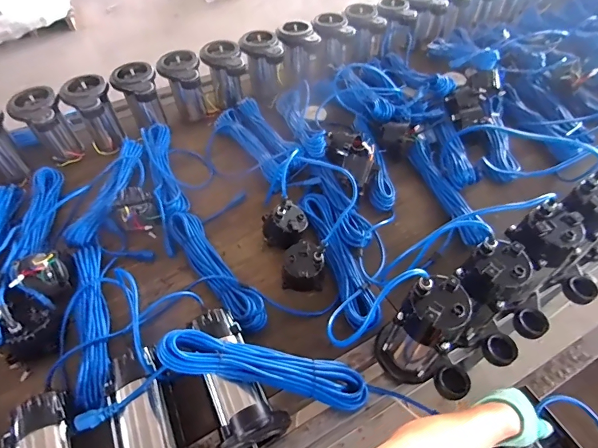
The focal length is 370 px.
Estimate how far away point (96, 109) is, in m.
0.998
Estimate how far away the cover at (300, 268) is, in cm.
80.6
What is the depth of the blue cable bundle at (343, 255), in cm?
84.2
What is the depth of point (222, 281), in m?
0.795
